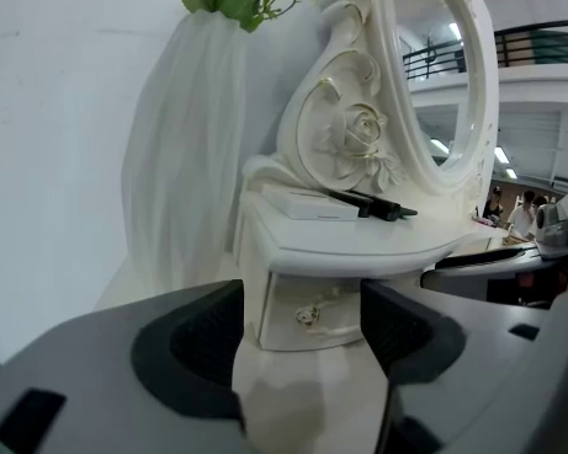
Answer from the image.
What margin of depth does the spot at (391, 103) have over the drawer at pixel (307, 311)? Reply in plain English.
The depth gap between the drawer at pixel (307, 311) and the farther spot at (391, 103) is 7.9 cm.
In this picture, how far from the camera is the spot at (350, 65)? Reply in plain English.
From the lens, the spot at (350, 65) is about 16.0 cm away.
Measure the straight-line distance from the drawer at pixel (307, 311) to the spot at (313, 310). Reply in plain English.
Straight-line distance, the drawer at pixel (307, 311) to the spot at (313, 310): 0.4 cm.
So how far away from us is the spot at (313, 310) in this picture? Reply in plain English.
The spot at (313, 310) is at a depth of 11.2 cm.
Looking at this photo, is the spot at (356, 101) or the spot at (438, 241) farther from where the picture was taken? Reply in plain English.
Given the spot at (356, 101) and the spot at (438, 241), the farther one from the lens is the spot at (356, 101).
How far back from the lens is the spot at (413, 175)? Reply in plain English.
From the lens, the spot at (413, 175) is about 25.8 cm away.
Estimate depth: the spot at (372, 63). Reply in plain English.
In camera coordinates, the spot at (372, 63) has a depth of 15.9 cm.
